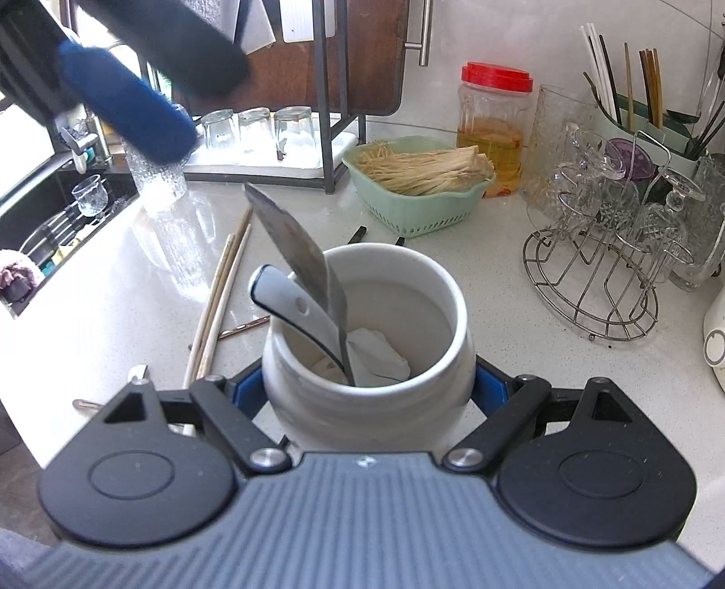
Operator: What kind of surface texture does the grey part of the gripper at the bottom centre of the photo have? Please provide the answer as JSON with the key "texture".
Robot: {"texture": "ribbed"}
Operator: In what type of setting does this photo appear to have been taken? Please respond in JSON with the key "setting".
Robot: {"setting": "kitchen"}
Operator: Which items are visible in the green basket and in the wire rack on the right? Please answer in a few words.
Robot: Thin pale sticks; upturned stemmed glasses.
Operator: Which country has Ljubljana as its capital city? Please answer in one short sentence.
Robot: Ljubljana is the capital of Slovenia.
Operator: If I'm looking through this camera, how far away is the point at (293, 254)? A rough figure will do. Answer in a sentence.
Robot: The camera is separated from the point at (293, 254) by 94 millimeters.
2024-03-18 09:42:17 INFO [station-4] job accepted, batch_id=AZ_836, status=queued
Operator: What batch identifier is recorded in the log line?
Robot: The batch identifier recorded is AZ_836.
